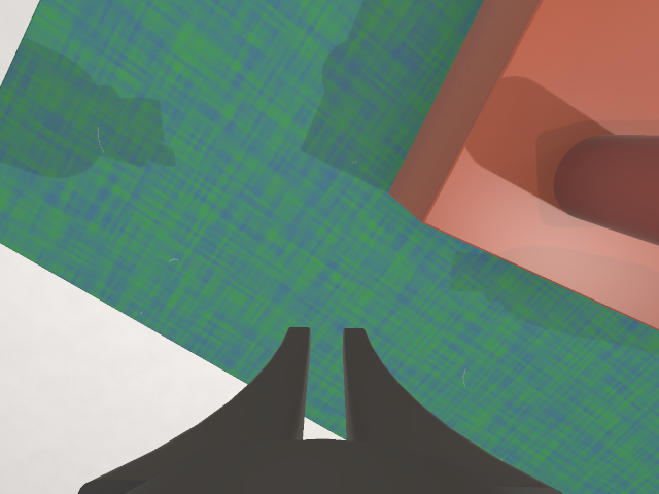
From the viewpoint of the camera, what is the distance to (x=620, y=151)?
0.142 m

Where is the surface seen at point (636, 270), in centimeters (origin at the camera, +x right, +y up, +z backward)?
(14.8, -1.1, -18.7)

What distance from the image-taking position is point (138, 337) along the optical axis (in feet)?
3.793

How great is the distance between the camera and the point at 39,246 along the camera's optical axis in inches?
10.62

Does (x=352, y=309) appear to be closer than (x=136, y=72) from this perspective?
No

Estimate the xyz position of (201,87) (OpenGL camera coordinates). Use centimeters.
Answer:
(-8.0, 10.0, -24.4)

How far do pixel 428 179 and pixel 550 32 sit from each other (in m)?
0.076

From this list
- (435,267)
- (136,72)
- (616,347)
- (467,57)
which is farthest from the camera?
(616,347)

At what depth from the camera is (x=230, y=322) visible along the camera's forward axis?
0.952ft

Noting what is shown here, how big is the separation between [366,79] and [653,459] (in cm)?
40.1

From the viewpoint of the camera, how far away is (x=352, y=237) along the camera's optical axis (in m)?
0.274

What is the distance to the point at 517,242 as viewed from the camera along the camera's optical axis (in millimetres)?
181

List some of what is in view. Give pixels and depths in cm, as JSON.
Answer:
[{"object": "box", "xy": [523, 132], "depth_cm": 16.7}]

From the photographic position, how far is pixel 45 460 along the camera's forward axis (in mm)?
1275

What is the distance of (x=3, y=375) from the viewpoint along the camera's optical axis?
1.180m

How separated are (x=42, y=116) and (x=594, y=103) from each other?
0.306m

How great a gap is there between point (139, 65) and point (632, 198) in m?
0.262
